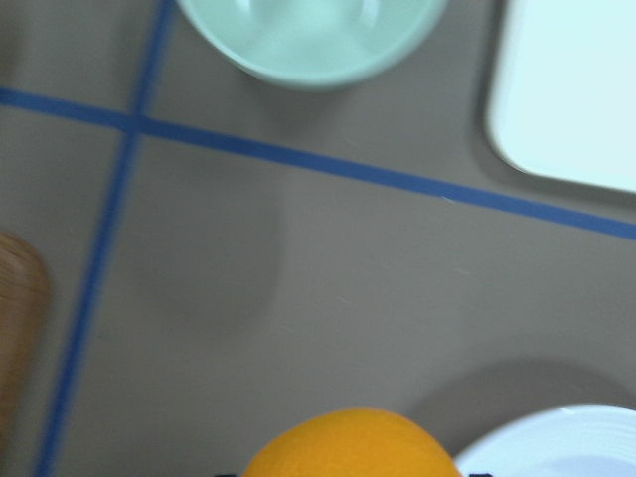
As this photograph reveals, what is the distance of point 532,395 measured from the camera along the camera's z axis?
28.4cm

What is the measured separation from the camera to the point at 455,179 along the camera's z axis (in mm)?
283

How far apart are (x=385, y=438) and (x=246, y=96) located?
0.209m

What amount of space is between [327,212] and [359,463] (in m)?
0.168

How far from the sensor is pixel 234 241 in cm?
27.1

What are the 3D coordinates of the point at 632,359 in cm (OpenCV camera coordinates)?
(19.9, 7.5, 29.1)

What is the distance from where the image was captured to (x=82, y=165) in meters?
0.264

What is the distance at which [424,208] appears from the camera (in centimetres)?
28.1

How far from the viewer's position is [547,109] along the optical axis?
0.285 metres

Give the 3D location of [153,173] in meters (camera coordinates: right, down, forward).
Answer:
(-0.095, -0.039, 0.268)

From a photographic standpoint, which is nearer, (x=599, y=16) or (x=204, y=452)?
(x=204, y=452)

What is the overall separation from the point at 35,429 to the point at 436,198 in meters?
0.268

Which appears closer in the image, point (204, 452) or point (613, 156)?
point (204, 452)

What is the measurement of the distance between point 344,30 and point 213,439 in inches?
9.69

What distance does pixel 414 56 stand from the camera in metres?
0.281

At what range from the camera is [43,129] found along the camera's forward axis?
26.3 centimetres

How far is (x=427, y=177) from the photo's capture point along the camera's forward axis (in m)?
0.281

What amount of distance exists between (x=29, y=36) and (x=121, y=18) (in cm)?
5.3

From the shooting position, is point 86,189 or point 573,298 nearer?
point 86,189

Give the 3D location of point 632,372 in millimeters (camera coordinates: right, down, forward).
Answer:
(199, 83, 291)

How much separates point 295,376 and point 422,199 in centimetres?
13.1
